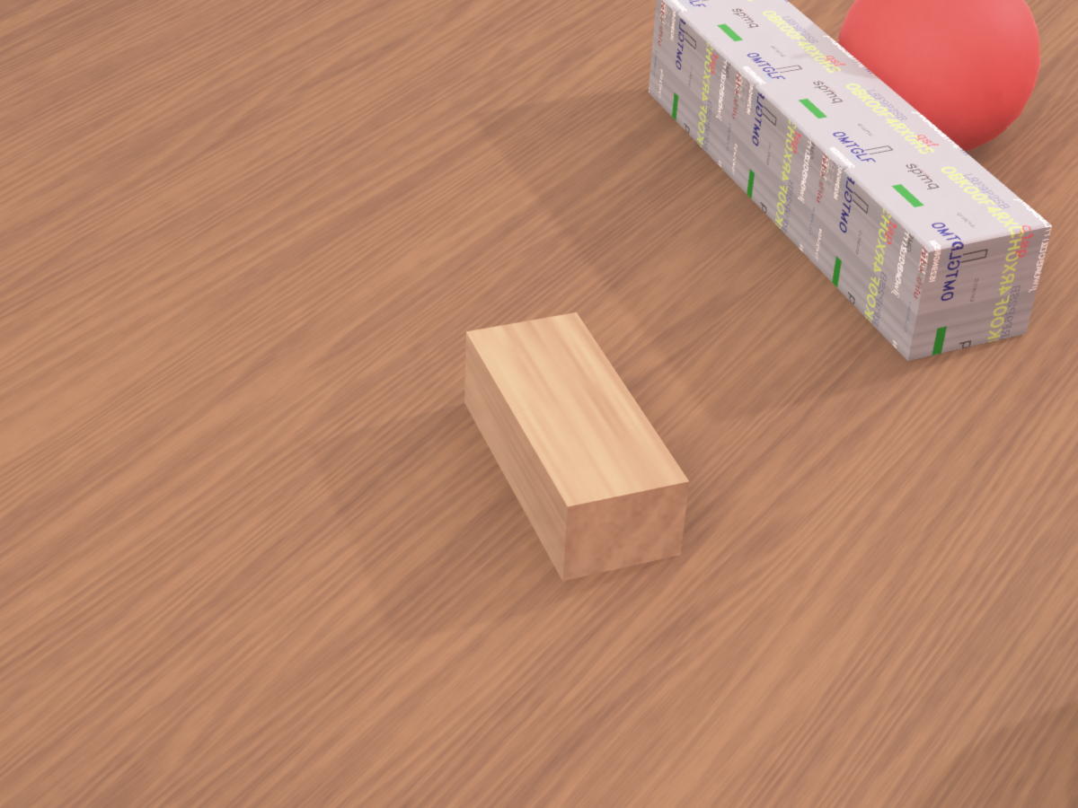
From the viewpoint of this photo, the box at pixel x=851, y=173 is 23 inches away.
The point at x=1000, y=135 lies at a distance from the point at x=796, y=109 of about 4 inches.
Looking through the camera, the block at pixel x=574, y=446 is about 19 inches away.
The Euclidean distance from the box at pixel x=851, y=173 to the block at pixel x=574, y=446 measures 6 inches.
